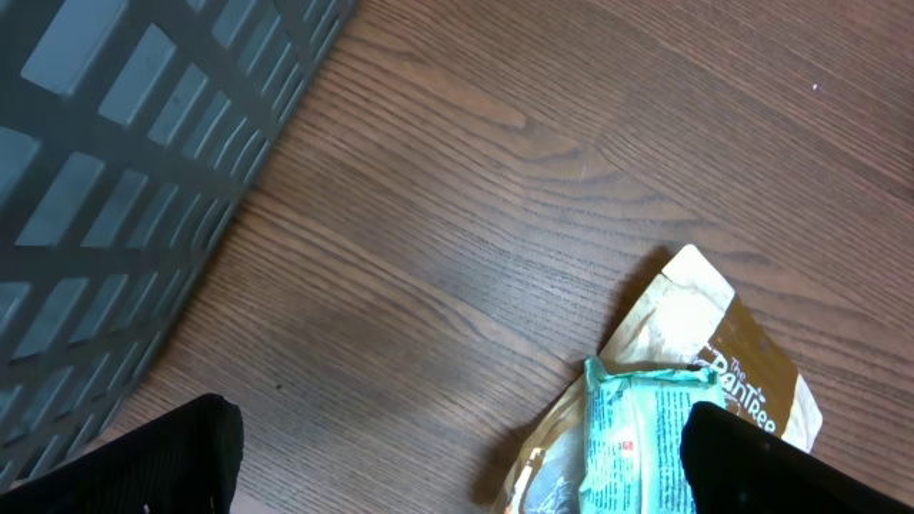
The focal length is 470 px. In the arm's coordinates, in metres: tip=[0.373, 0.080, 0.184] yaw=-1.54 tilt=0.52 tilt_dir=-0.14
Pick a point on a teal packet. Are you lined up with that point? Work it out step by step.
Teal packet: pixel (639, 401)
Where the gripper would land: (426, 329)
Gap right in the image: about 0.115 m
Gap up in the image: about -0.035 m
Image right, in the arm's axes = (cos(yaw), sin(yaw)) = (cos(-1.54), sin(-1.54)) = (0.031, -1.000)
Image up, in the arm's axes = (-sin(yaw), cos(yaw)) = (1.000, 0.031)
Move = gap right * image right + gap up * image up = 0.115 * (0.031, -1.000) + (-0.035) * (1.000, 0.031) = (-0.031, -0.116) m
Target = tip + move = (0.373, 0.080) + (-0.031, -0.116) = (0.342, -0.036) m
Length of the move = sqrt((-0.031)^2 + (-0.116)^2) = 0.120 m
Lined up (within 0.02 m)? 0.120 >= 0.02, so no
